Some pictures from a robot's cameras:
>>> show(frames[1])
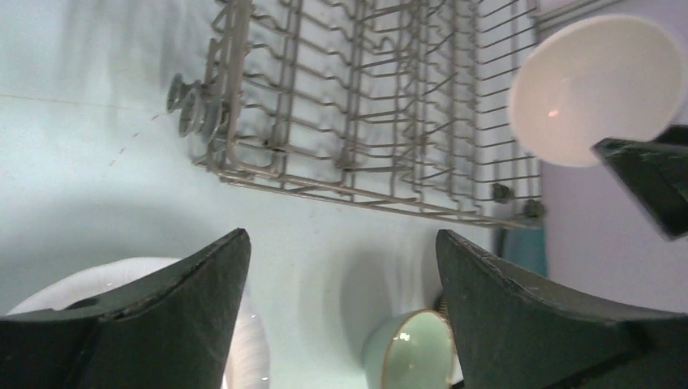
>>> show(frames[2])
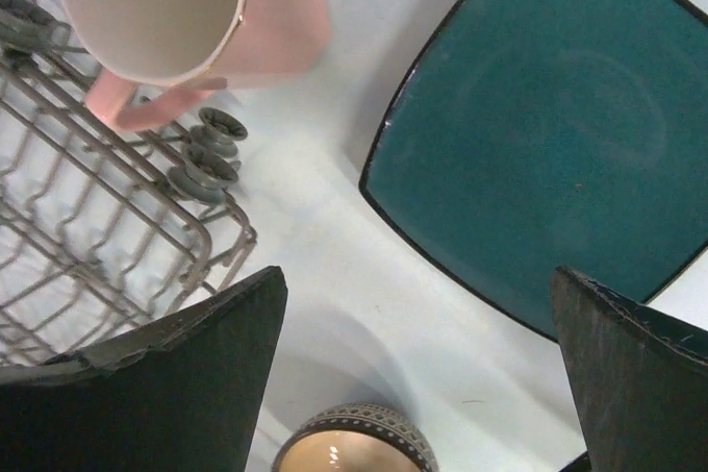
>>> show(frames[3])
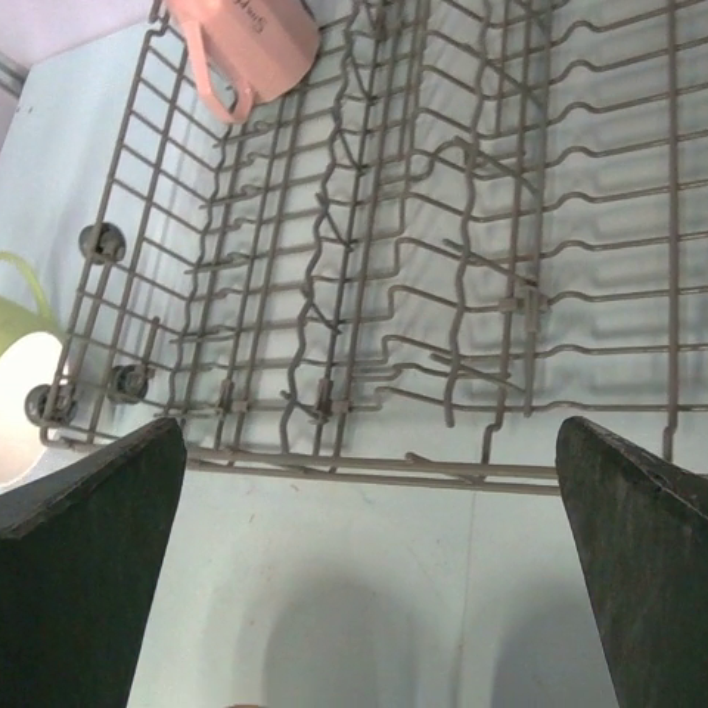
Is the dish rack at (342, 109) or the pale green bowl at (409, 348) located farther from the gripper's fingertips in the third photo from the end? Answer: pale green bowl
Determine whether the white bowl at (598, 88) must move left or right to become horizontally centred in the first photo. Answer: left
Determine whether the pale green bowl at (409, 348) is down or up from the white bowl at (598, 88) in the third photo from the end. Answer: down
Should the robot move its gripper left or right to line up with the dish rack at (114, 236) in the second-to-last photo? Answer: left
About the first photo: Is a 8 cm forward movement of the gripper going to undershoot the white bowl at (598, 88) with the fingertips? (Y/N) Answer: Y
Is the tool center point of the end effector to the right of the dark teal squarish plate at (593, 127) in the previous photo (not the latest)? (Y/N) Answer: N
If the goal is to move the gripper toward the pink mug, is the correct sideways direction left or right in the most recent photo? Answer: left
